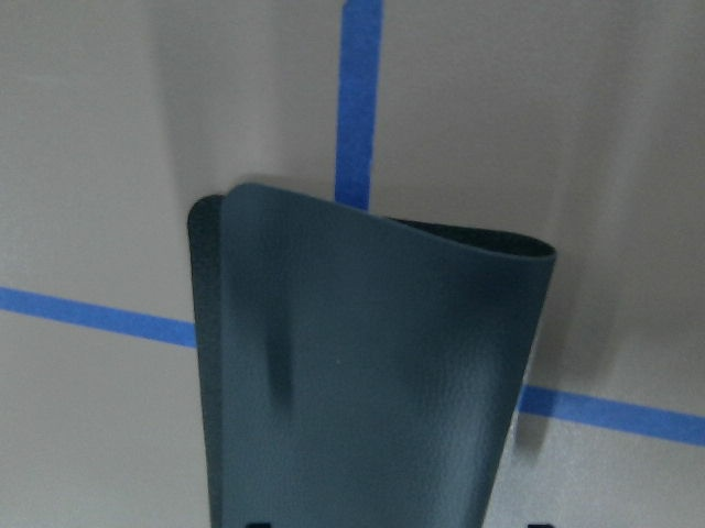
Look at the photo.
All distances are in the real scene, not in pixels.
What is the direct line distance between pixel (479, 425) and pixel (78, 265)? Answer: 0.141 metres
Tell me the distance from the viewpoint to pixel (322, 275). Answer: 0.142 metres
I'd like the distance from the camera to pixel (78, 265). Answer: 0.175 metres
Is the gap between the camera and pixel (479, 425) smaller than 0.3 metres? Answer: yes
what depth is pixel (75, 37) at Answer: 0.142 metres
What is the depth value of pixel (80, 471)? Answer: 0.220 metres
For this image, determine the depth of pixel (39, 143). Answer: 0.159 metres
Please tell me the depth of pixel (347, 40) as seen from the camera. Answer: 0.125 metres
